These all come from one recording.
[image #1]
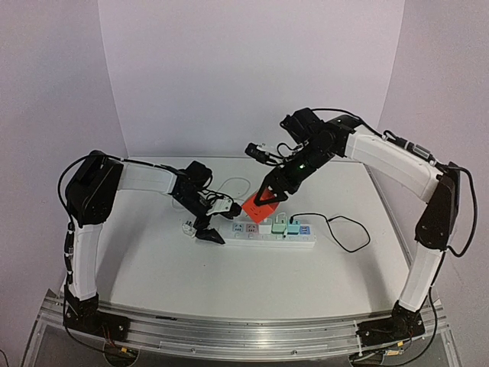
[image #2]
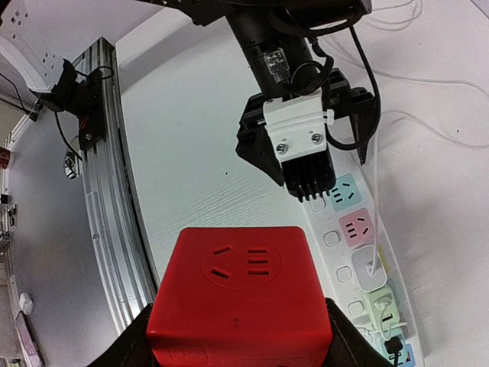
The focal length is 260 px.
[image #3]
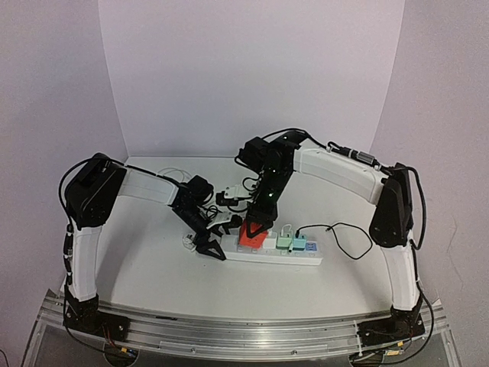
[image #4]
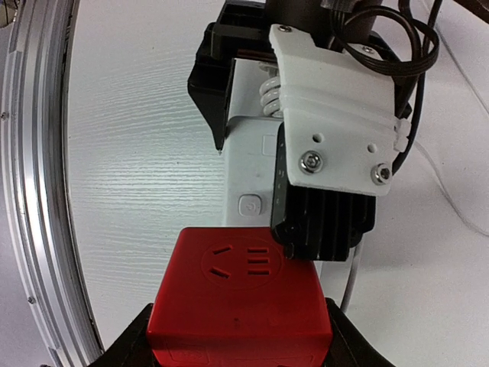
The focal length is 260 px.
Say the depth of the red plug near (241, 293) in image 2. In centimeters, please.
Maybe 8.0 cm.
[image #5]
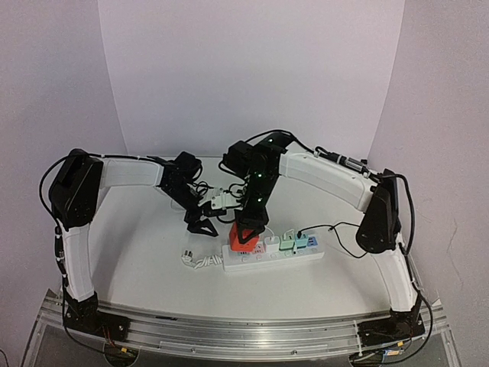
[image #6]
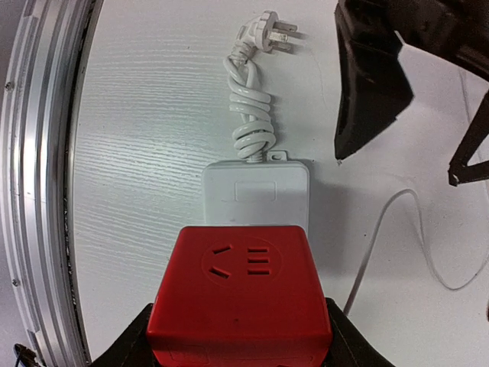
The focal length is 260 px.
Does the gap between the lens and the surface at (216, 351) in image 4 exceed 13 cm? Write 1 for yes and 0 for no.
0
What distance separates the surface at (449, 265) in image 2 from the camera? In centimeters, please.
Depth: 23.7 cm.
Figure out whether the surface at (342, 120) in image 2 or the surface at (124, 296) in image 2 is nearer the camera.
The surface at (342, 120) in image 2, I think.
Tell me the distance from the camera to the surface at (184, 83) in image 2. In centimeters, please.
The camera is 42.5 cm from the surface at (184, 83) in image 2.
